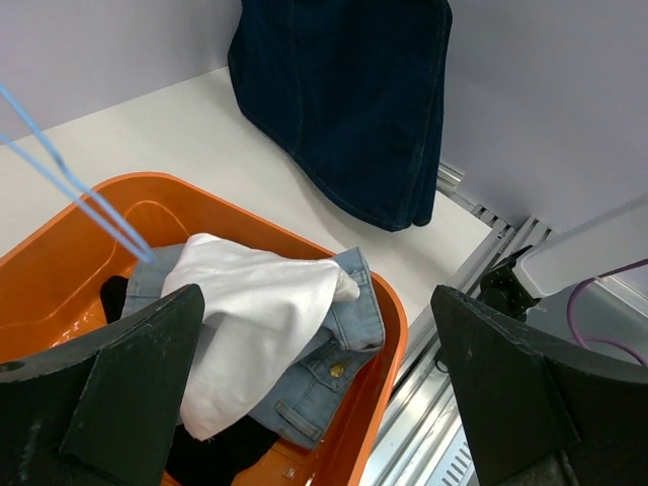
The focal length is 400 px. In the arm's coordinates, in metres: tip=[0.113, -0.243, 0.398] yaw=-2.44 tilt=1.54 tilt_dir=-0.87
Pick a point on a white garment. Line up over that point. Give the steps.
White garment: at (254, 315)
Spot straight below the gripper: (259, 466)
Error right in the picture ≈ -0.025 m
Error up in the picture ≈ 0.042 m
Picture right, in the arm's axes = (cos(yaw), sin(yaw)) = (cos(-2.44), sin(-2.44)) = (-0.764, -0.645)
Picture up, in the arm's axes = (-sin(yaw), cos(yaw)) = (0.645, -0.764)
Move = error right × picture right + error up × picture up = -0.025 × (-0.764, -0.645) + 0.042 × (0.645, -0.764) = (0.046, -0.016) m
Target = tip + move = (0.113, -0.243) + (0.046, -0.016) = (0.159, -0.259) m
Distance to move = √(0.046² + (-0.016)²) = 0.049 m
Lined up before the move (within 0.02 m)? 0.049 ≥ 0.02, so no
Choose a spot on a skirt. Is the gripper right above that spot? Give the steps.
Skirt: at (326, 368)
Spot straight below the gripper: (259, 466)
Error right in the picture ≈ 0.065 m
Error up in the picture ≈ 0.098 m
Picture right, in the arm's axes = (cos(yaw), sin(yaw)) = (cos(-2.44), sin(-2.44)) = (-0.764, -0.645)
Picture up, in the arm's axes = (-sin(yaw), cos(yaw)) = (0.645, -0.764)
Move = error right × picture right + error up × picture up = 0.065 × (-0.764, -0.645) + 0.098 × (0.645, -0.764) = (0.014, -0.117) m
Target = tip + move = (0.113, -0.243) + (0.014, -0.117) = (0.127, -0.360) m
Distance to move = √(0.014² + (-0.117)²) = 0.118 m
Lined up (within 0.02 m)? 0.118 ≥ 0.02, so no
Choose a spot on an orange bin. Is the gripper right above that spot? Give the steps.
Orange bin: at (397, 322)
Spot straight below the gripper: (259, 466)
Error right in the picture ≈ 0.121 m
Error up in the picture ≈ 0.117 m
Picture right, in the arm's axes = (cos(yaw), sin(yaw)) = (cos(-2.44), sin(-2.44)) = (-0.764, -0.645)
Picture up, in the arm's axes = (-sin(yaw), cos(yaw)) = (0.645, -0.764)
Move = error right × picture right + error up × picture up = 0.121 × (-0.764, -0.645) + 0.117 × (0.645, -0.764) = (-0.017, -0.167) m
Target = tip + move = (0.113, -0.243) + (-0.017, -0.167) = (0.096, -0.410) m
Distance to move = √((-0.017)² + (-0.167)²) = 0.168 m
Lined up (within 0.02 m)? 0.168 ≥ 0.02, so no
